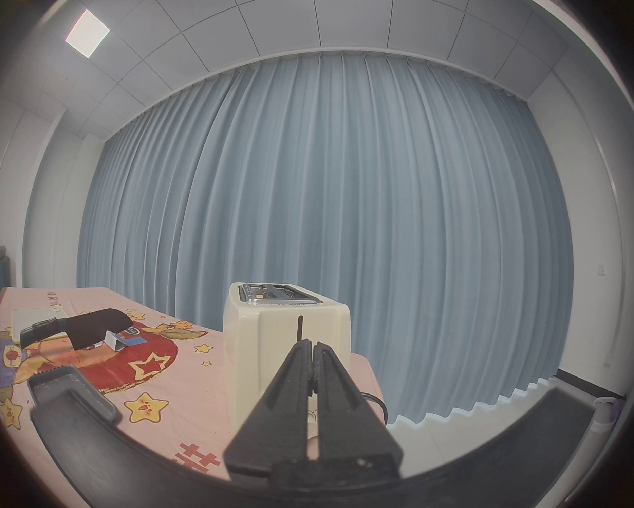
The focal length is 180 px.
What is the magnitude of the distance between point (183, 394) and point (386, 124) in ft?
3.932

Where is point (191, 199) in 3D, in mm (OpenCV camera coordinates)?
(-791, -342, 945)

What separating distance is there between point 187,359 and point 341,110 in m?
1.279

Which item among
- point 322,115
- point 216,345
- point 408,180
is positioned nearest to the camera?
point 216,345

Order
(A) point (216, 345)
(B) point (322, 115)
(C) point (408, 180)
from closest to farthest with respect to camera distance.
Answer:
1. (A) point (216, 345)
2. (C) point (408, 180)
3. (B) point (322, 115)

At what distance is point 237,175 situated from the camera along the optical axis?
3.161 feet

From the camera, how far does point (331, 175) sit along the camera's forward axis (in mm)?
842

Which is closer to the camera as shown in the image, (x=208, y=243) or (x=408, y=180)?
(x=408, y=180)

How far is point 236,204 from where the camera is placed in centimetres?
89.4

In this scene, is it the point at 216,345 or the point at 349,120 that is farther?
the point at 349,120

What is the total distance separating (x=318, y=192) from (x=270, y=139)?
482mm

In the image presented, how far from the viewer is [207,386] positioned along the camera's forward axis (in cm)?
20.4

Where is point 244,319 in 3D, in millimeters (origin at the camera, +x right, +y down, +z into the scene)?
(-59, 53, 132)

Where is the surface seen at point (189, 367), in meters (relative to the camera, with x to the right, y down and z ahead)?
(-0.228, 0.204, 0.239)

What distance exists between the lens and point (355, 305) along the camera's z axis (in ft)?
2.700

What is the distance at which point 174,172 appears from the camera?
3.340 ft

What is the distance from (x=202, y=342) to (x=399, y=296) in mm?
745

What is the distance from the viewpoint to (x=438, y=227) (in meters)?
0.694

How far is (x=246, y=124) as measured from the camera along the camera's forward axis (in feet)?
3.254

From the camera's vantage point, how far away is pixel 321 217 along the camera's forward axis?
2.731 feet

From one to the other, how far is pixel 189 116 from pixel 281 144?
3.717 ft

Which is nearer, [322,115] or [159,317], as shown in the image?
[159,317]

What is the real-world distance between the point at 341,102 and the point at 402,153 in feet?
1.689
